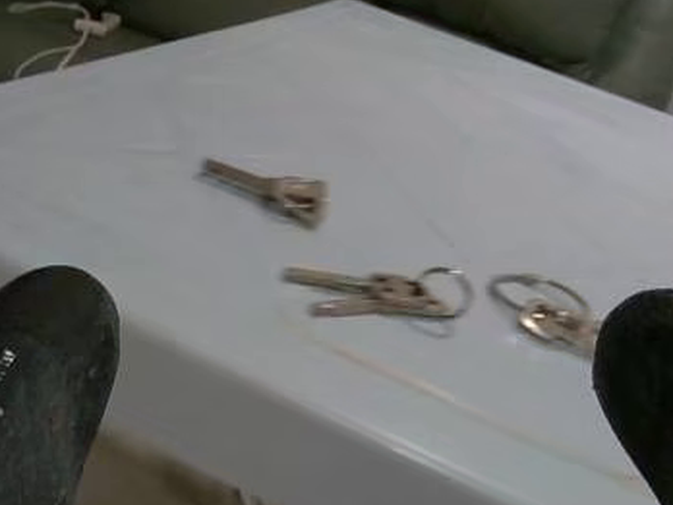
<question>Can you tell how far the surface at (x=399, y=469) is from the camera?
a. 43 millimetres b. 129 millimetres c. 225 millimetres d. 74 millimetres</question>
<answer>c</answer>
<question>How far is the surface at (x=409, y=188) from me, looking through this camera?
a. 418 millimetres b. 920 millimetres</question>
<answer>a</answer>
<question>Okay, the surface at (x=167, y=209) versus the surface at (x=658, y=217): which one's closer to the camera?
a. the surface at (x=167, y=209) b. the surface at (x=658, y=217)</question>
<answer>a</answer>
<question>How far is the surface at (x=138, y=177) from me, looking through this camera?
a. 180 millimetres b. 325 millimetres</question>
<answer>b</answer>
